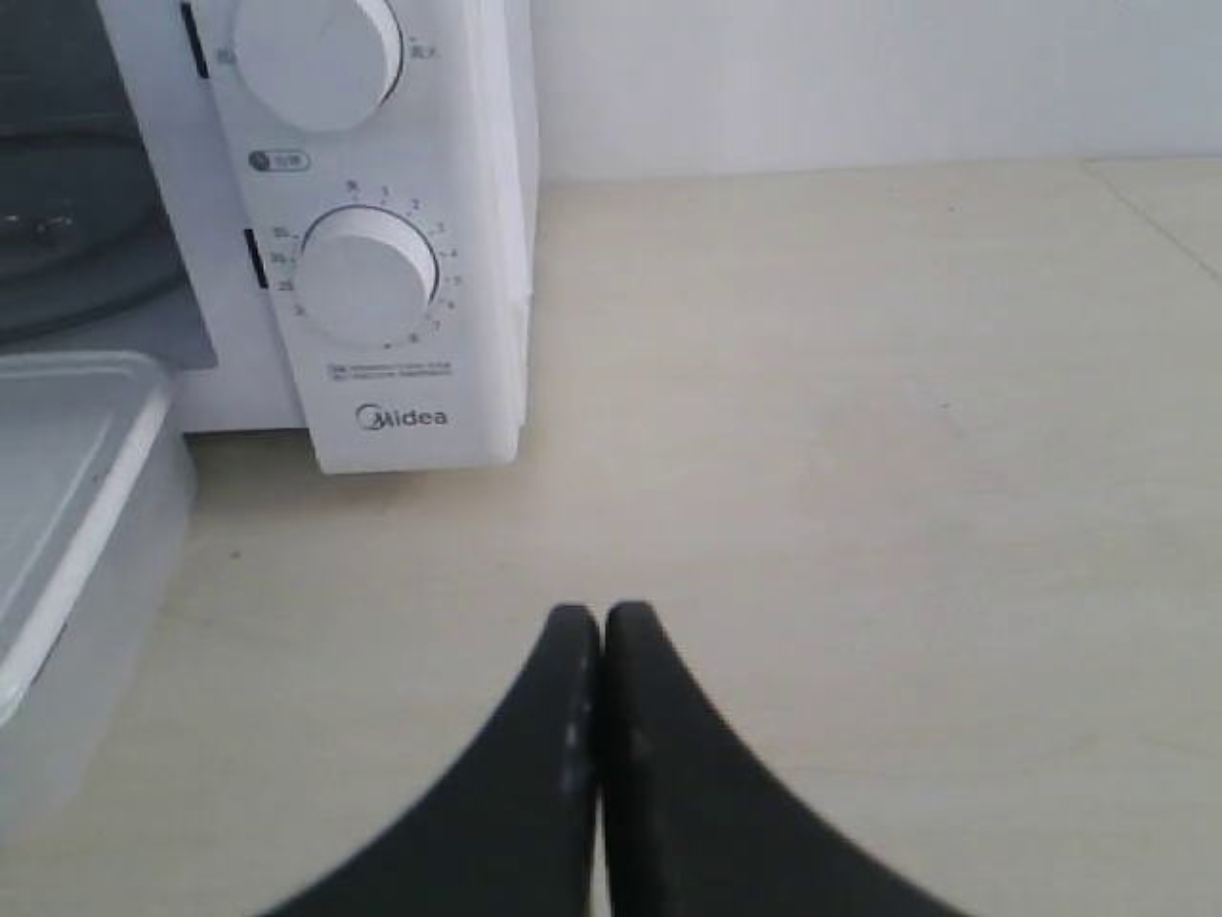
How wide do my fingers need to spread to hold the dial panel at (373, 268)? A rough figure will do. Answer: That'd be about 5 cm.
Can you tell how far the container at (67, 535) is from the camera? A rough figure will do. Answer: It's roughly 29 cm from the lens.
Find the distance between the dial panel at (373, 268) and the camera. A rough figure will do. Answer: 31 cm.
